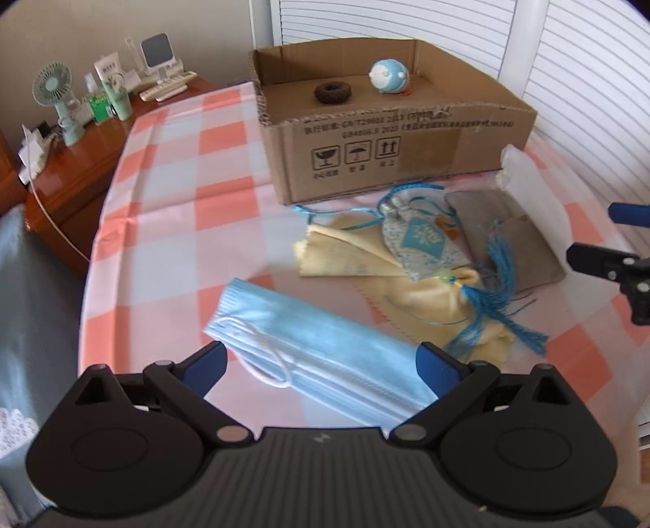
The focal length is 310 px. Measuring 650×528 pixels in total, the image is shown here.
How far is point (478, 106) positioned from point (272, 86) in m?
0.281

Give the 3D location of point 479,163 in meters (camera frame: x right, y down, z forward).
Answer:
(0.151, -0.103, 0.247)

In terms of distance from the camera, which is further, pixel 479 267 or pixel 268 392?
pixel 479 267

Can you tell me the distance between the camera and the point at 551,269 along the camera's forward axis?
19.1 centimetres

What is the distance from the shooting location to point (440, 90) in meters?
0.345

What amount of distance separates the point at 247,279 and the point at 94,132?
0.611m

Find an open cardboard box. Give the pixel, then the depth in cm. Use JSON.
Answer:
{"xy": [390, 138], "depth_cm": 20.6}

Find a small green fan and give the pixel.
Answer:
(56,100)

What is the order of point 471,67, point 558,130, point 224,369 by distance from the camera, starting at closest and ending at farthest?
point 224,369 → point 471,67 → point 558,130

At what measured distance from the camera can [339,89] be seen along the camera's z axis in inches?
12.10

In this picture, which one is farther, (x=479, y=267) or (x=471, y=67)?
(x=471, y=67)

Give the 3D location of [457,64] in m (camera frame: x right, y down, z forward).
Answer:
(0.172, -0.264, 0.290)

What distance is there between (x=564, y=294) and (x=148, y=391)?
279mm

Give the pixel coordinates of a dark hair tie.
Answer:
(333,91)

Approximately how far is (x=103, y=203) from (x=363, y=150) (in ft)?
1.698

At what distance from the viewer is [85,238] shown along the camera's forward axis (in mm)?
474

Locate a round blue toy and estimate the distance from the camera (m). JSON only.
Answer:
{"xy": [389, 76], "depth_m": 0.301}

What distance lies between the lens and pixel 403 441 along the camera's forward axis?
0.181ft

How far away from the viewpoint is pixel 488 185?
25.8cm

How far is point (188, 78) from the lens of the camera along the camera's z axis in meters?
0.530

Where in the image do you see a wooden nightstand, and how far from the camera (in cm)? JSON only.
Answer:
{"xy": [81, 159], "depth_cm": 42.0}

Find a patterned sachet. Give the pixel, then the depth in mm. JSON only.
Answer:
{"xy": [423, 244], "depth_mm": 186}

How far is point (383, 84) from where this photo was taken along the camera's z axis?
0.312m
